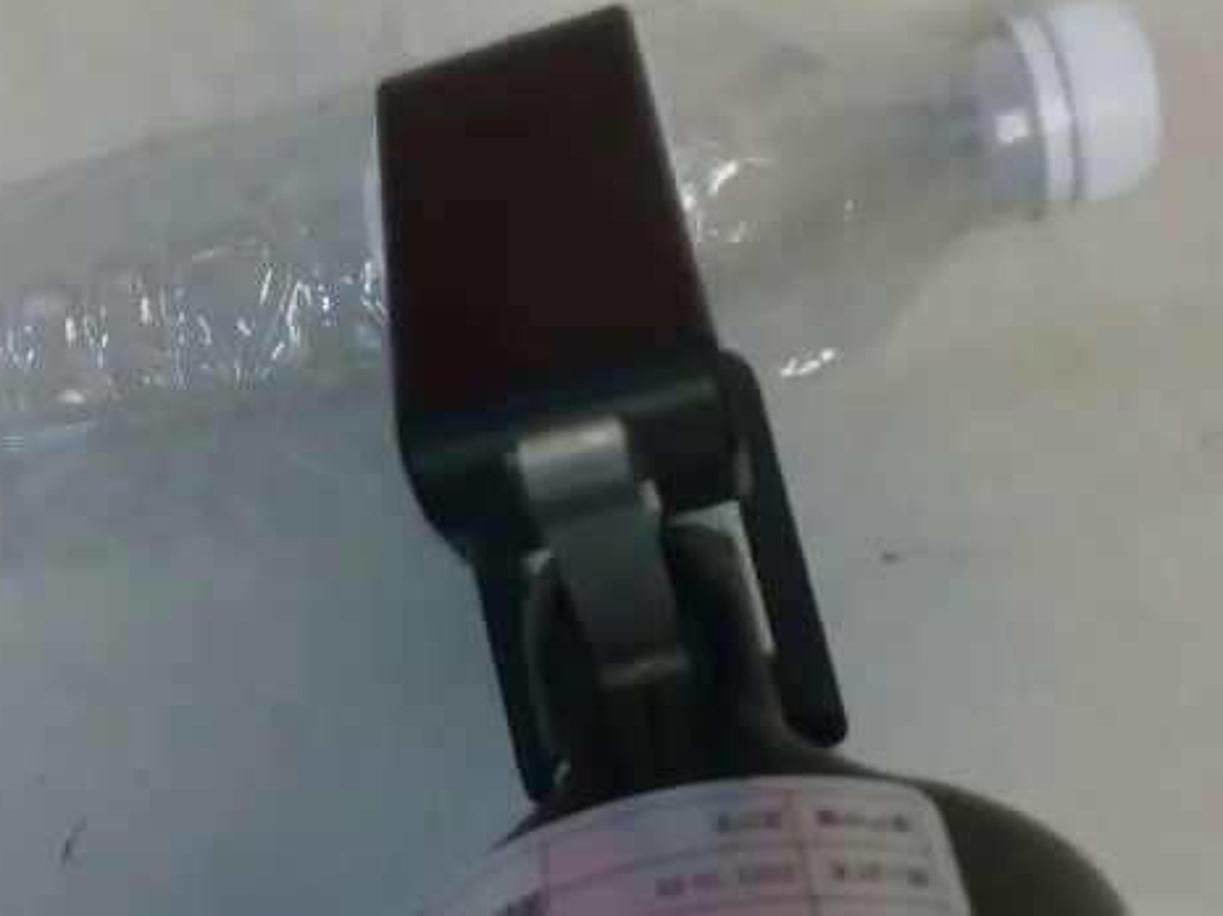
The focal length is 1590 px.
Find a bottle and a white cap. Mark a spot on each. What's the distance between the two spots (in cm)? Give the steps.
Bottle: pixel (122, 354), depth ≈ 26.3 cm
White cap: pixel (1087, 51), depth ≈ 24.6 cm
Gap across the image ≈ 15.7 cm
Depth gap = 26.3 − 24.6 = 1.7 cm
Distance = √(gap across the image² + depth gap²) = √(15.7² + 1.7²) = 15.8 cm
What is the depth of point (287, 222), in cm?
25.4
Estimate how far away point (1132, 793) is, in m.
0.407
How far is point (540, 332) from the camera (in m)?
0.190
